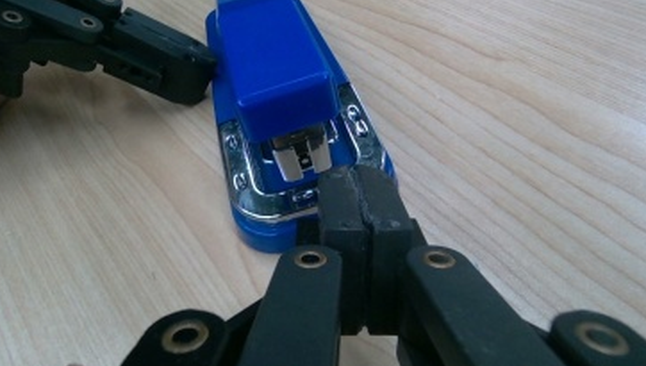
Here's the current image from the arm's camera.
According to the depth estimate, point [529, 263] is 11.8 centimeters from the camera.
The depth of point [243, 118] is 9.3 centimeters.
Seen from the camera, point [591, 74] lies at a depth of 15.4 centimeters.
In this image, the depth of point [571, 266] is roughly 11.6 centimeters.
